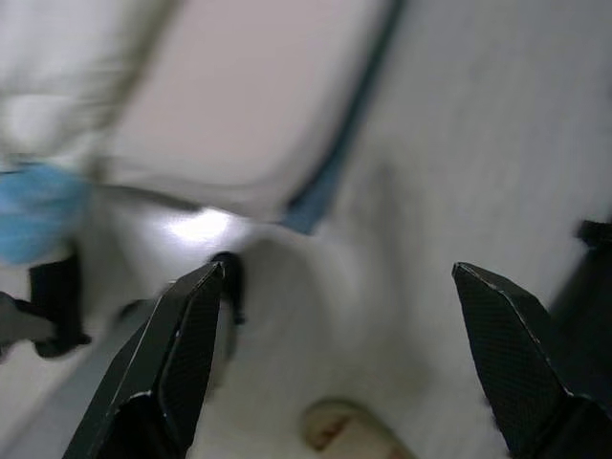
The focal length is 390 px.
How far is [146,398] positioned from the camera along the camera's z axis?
2.57 inches

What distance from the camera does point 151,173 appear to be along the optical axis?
26.5 cm

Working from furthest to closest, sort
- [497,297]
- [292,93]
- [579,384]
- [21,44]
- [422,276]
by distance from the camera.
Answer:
[422,276] > [292,93] > [21,44] > [497,297] > [579,384]

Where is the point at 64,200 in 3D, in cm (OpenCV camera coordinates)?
(-16.5, -1.7, 26.2)

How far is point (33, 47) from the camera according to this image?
207 mm

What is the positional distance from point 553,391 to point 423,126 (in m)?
0.625

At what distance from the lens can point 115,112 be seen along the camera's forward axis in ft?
0.822

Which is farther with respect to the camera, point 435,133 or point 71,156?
point 435,133

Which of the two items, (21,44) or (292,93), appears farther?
(292,93)

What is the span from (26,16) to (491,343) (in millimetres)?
259

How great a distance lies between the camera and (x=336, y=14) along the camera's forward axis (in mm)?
264

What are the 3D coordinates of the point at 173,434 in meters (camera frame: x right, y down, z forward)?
(-0.024, 0.038, 0.070)

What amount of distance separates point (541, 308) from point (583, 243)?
0.705m

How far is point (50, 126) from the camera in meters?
0.229

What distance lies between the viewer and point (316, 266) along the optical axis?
2.068 ft

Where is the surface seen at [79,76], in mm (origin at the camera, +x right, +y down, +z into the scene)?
(-132, -88, 225)

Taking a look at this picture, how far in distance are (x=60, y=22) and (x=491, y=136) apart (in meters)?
0.631

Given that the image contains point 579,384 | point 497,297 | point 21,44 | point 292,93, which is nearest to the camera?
point 579,384

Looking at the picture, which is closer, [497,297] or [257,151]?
[497,297]

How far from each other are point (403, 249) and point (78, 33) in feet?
1.753

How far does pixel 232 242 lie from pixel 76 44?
42.1 cm

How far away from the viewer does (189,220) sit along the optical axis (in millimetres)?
622

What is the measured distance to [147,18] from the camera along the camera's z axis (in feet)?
0.789
